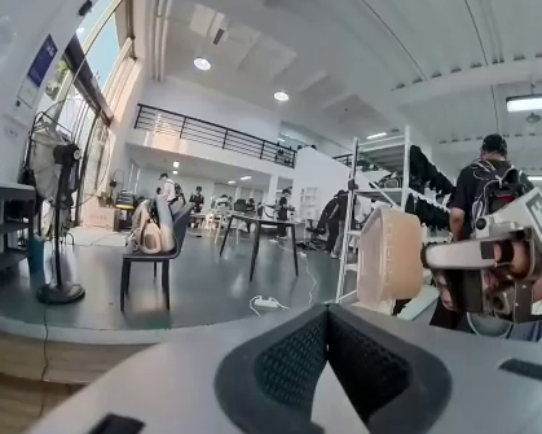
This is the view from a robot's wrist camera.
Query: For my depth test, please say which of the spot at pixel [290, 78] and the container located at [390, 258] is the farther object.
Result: spot at pixel [290, 78]
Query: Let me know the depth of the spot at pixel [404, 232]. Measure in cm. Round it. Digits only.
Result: 19
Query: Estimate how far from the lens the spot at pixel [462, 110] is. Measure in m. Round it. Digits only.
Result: 1.67
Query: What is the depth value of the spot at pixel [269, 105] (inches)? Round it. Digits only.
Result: 260
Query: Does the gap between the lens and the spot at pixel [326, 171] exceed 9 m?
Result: No
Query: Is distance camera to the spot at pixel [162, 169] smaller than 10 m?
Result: Yes
